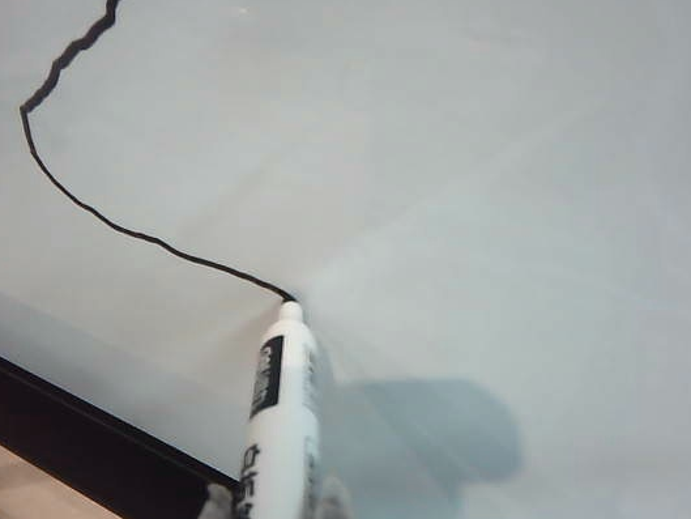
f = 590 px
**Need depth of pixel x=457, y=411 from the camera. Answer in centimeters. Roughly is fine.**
The depth is 17 centimeters.

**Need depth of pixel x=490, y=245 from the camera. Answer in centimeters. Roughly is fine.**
The depth is 14 centimeters.

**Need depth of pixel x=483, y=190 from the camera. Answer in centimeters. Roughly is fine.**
The depth is 13 centimeters.

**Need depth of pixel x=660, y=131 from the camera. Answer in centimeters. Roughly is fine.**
The depth is 11 centimeters.

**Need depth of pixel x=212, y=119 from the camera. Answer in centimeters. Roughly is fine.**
The depth is 16 centimeters.

